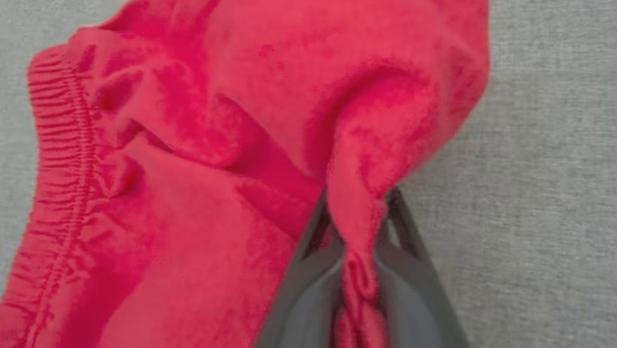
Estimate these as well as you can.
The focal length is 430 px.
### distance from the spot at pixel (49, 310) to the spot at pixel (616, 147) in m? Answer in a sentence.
I get 0.188 m.

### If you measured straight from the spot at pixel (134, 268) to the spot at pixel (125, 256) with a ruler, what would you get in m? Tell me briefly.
Around 0.005 m.

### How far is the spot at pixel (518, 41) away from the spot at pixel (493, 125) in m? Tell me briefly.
About 0.039 m, straight-line.

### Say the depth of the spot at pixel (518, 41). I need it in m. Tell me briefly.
0.164 m, roughly.

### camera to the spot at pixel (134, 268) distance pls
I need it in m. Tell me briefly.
Maybe 0.137 m.

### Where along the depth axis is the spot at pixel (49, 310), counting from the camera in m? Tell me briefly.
Approximately 0.137 m.

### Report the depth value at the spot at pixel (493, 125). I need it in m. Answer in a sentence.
The spot at pixel (493, 125) sits about 0.154 m away.

